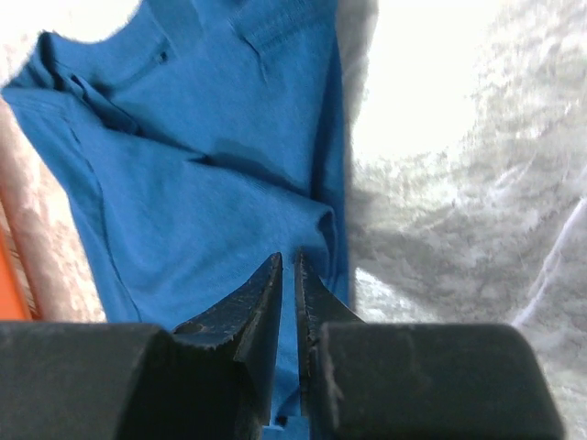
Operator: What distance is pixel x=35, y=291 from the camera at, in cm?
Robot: 44.6 centimeters
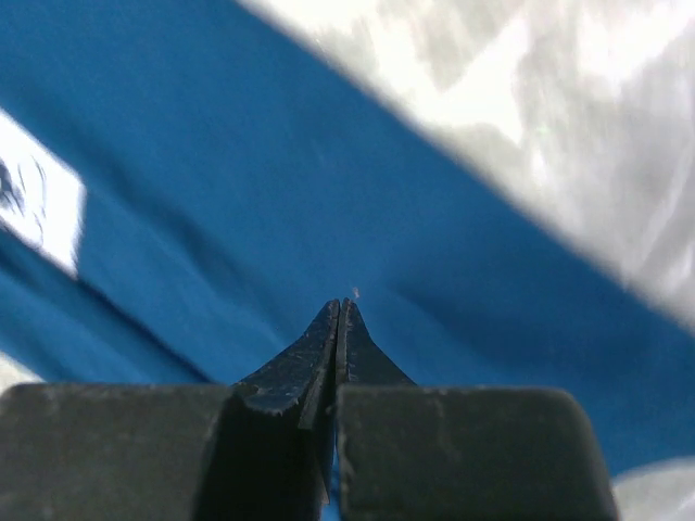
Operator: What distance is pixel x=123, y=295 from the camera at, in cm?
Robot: 20.7 centimeters
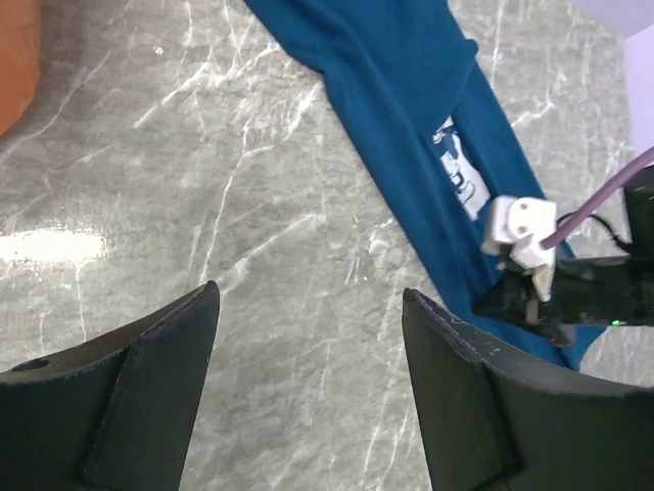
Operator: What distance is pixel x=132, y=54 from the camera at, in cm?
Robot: 29.6 centimeters
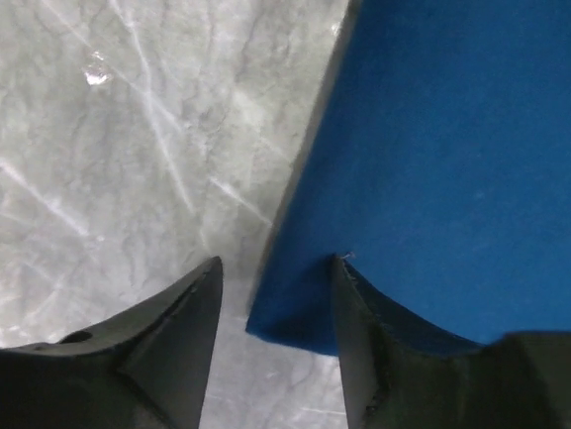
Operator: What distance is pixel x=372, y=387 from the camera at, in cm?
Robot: 7.3 centimeters
